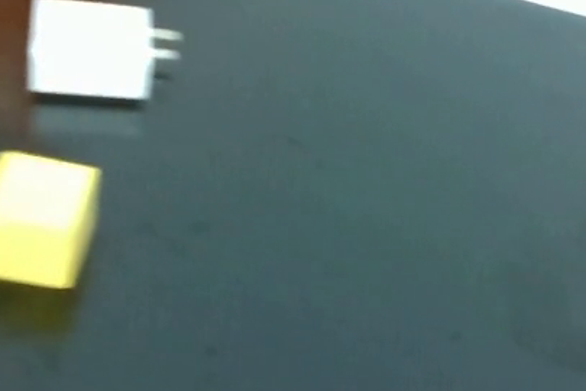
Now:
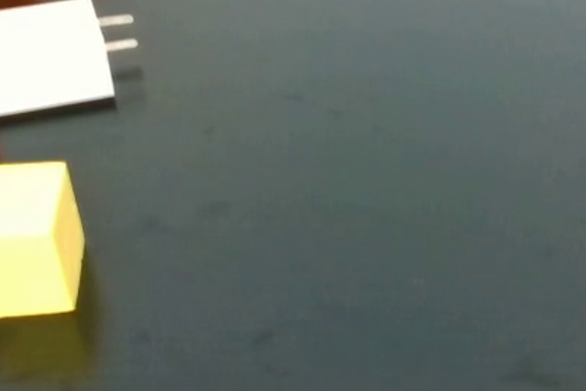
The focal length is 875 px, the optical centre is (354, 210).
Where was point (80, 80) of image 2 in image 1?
[120, 79]
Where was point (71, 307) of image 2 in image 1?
[69, 286]
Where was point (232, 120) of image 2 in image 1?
[236, 149]
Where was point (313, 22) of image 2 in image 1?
[328, 72]
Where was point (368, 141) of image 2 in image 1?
[343, 200]
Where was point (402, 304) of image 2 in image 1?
[329, 356]
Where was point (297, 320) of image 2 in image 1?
[243, 346]
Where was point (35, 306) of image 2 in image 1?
[38, 277]
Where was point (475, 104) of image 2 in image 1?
[440, 192]
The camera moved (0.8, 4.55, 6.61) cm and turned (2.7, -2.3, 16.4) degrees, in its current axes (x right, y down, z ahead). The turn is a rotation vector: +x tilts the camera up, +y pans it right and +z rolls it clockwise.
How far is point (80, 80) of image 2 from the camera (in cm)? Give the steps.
Match in image 1: (120, 79)
Lens distortion: small
With the camera's turn undone = (120, 79) rotated by (-2.7, 2.3, -16.4) degrees = (137, 187)
Shift in y = 187 - 80 = 107 px
Pixels from centre = 187 - 210 = -23 px
Depth = (focal length * move down - pixels from centre * move ahead) / shift = (875 * 4.55 - (-23) * 6.61) / 107 = (3981.25 - (-152.03)) / 107 = 4133.28 / 107 = 38.6 cm
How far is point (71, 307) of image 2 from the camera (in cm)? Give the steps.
Match in image 1: (69, 286)
Lens distortion: small
With the camera's turn undone = (69, 286) rotated by (-2.7, 2.3, -16.4) degrees = (144, 398)
Shift in y = 398 - 307 = 91 px
Pixels from centre = 398 - 210 = 188 px
Depth = (focal length * move down - pixels from centre * move ahead) / shift = (875 * 4.55 - 188 * 6.61) / 91 = (3981.25 - 1242.68) / 91 = 2738.57 / 91 = 30.1 cm
